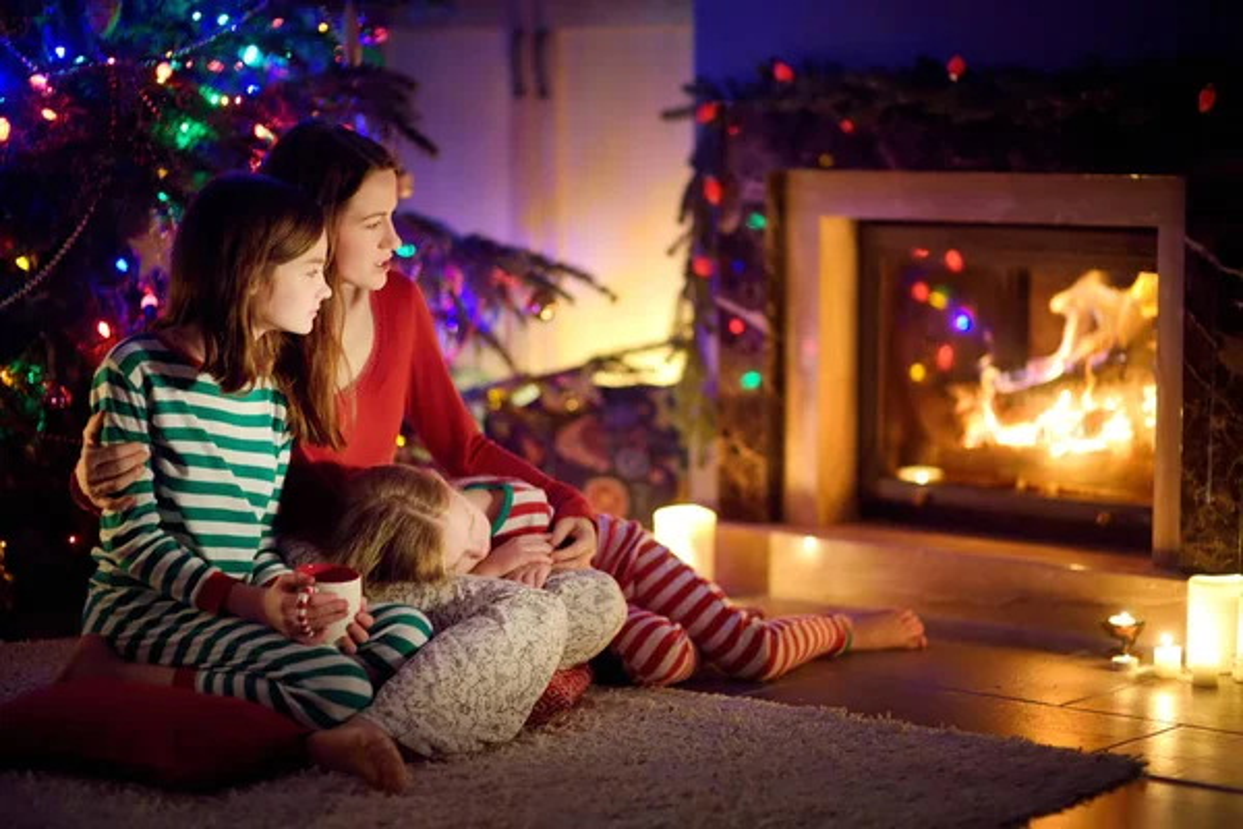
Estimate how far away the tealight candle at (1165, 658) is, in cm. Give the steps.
Edge pixels: (1167, 632), (1167, 677)
Real size ≈ 8.3 cm
Size in the image = 677 - 632 = 45 px
Focal length ≈ 1980 px
Distance = focal length × real size / size in the image = 1980 × 8.3 / 45 = 365.2 cm
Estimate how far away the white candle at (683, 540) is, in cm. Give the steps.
Edge pixels: (700, 504), (700, 576)
Real size ≈ 15.6 cm
Size in the image = 576 - 504 = 72 px
Distance = focal length × real size / size in the image = 1980 × 15.6 / 72 = 429.0 cm
